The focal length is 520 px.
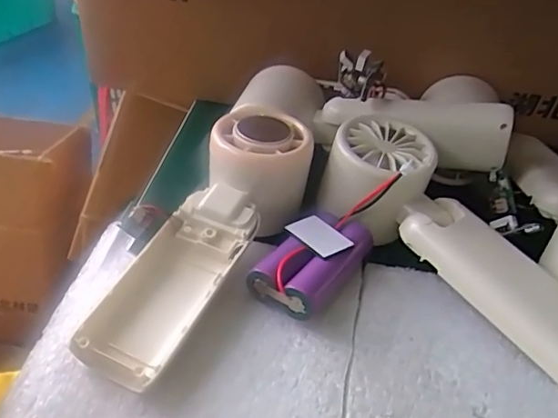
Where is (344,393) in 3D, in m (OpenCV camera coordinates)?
(0.027, 0.076, 0.214)

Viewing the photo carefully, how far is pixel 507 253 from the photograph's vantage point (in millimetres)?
259

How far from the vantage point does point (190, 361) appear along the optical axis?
224 mm

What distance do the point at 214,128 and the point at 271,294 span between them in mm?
101

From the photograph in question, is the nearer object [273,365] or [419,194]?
[273,365]

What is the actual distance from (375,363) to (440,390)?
0.028 meters

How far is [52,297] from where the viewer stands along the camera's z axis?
729 millimetres

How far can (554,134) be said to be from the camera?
1.248ft

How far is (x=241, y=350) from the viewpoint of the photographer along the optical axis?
228mm

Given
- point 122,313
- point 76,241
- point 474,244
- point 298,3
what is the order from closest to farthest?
point 122,313 < point 474,244 < point 298,3 < point 76,241

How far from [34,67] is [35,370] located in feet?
6.646

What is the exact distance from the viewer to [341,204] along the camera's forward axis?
0.921 ft

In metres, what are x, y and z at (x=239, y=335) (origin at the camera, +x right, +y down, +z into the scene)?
(-0.018, 0.058, 0.235)

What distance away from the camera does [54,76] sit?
6.498 ft

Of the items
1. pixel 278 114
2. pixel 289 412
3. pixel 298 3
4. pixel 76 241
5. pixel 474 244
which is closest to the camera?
pixel 289 412

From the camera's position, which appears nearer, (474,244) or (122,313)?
(122,313)

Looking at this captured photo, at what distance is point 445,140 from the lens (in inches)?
11.70

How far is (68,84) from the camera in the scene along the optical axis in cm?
200.2

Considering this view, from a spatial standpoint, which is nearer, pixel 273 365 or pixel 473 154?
pixel 273 365

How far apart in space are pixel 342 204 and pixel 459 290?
72 mm

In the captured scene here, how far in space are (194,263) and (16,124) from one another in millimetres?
703

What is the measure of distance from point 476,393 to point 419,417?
0.029 metres

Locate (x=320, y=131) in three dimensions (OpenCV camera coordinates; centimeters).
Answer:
(2.6, -4.9, 32.5)
